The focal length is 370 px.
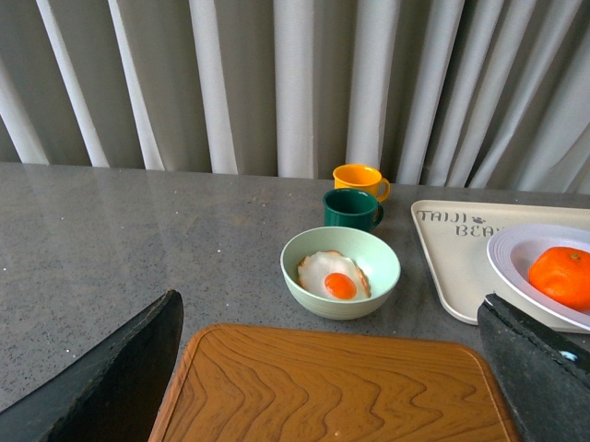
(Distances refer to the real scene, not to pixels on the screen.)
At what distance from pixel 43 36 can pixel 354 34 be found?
0.521m

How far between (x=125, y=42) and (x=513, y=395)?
0.653 m

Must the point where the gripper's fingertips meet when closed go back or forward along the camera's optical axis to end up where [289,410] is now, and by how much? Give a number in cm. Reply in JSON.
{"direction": "forward", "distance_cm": 19.7}

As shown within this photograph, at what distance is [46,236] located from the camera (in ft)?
1.750

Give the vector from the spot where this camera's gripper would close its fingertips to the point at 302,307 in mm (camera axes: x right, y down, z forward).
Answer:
(1, 69, 311)

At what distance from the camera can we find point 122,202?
61.6cm

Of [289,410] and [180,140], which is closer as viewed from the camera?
[289,410]

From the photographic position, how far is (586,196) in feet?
2.151

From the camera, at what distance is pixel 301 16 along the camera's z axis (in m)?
0.530

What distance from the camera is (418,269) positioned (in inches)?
18.75

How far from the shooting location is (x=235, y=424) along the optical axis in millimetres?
288

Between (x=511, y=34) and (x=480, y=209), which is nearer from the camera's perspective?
(x=511, y=34)

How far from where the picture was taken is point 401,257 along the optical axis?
0.497 meters

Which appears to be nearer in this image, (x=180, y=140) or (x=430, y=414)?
(x=430, y=414)

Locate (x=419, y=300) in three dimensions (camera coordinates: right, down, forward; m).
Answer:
(0.146, 0.087, 0.427)

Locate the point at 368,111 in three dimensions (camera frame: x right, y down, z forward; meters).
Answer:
(0.124, -0.191, 0.613)

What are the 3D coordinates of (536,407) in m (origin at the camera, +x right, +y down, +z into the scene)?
(0.052, 0.039, 0.078)

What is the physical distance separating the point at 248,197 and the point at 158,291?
0.813 ft

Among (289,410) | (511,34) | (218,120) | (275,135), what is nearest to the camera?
(289,410)

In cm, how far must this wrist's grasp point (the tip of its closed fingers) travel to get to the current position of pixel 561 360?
5.3

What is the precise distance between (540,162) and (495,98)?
158mm

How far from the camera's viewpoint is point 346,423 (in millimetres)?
292

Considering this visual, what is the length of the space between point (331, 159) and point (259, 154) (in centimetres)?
14.1

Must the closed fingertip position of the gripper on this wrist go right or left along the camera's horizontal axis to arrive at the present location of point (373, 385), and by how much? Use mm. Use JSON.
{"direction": "right", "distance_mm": 61}

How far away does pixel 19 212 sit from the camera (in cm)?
59.0

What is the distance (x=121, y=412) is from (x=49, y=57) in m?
0.767

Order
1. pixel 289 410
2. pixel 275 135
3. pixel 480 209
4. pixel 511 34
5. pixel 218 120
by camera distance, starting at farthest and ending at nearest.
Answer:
1. pixel 275 135
2. pixel 218 120
3. pixel 480 209
4. pixel 511 34
5. pixel 289 410
